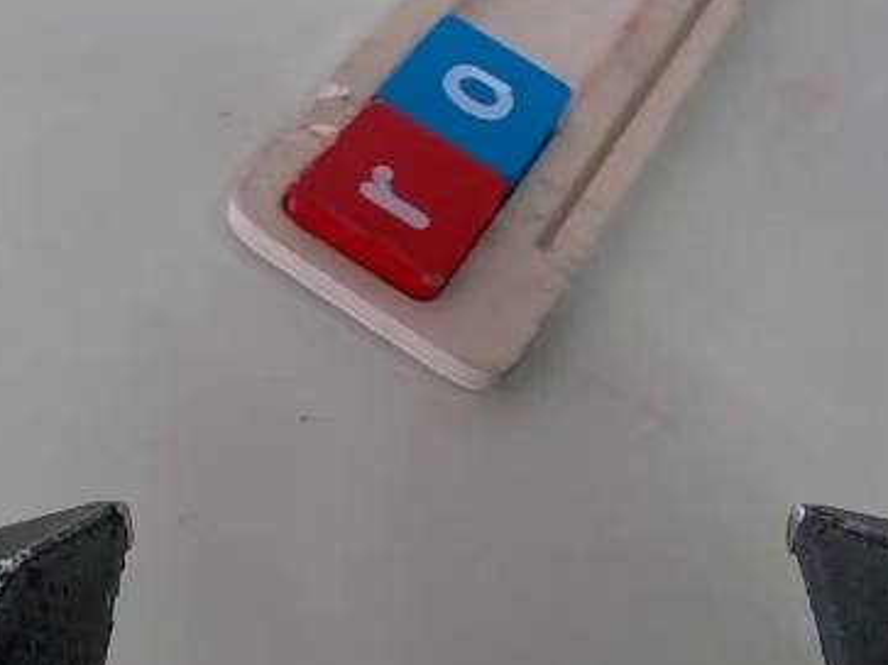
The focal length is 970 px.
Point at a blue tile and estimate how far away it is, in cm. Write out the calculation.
Pixel: (463, 84)
Edges: (412, 51), (547, 139)
Apparent size = √((547 − 412)² + (139 − 51)²) = 161 px
Physical size ≈ 3.2 cm
Distance = focal length × physical size ÷ apparent size = 970 × 3.2 ÷ 161 = 19.3 cm
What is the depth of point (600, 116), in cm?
19.7
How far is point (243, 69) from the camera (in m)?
0.177
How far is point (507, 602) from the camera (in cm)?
15.0
